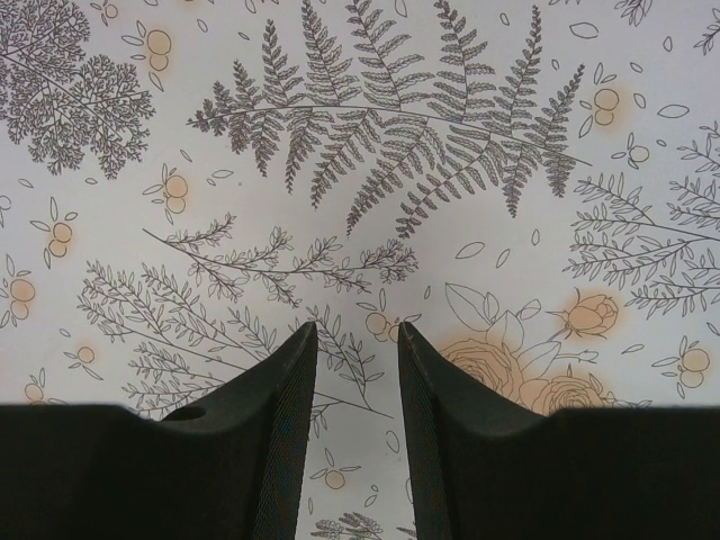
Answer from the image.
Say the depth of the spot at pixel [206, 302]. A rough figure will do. about 8 inches
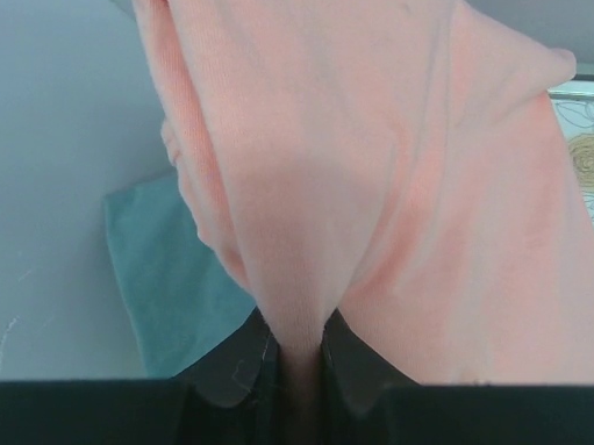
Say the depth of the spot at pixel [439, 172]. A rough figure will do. about 7 inches
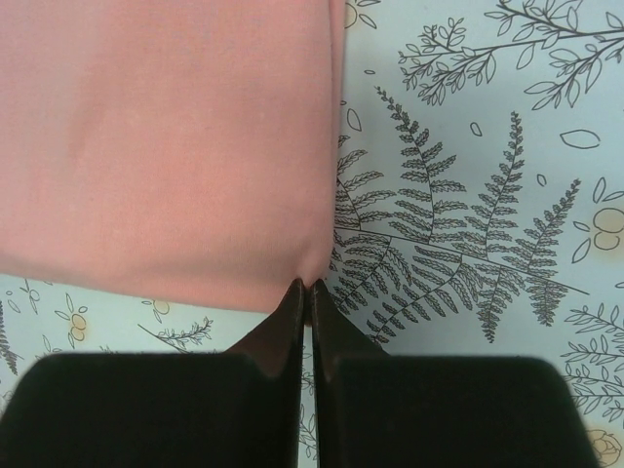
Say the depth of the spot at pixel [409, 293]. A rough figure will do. about 6 inches
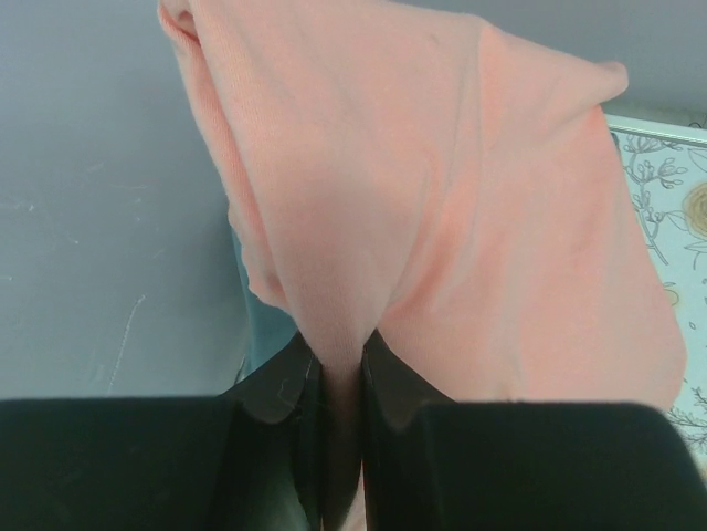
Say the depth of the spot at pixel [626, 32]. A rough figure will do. about 10 inches
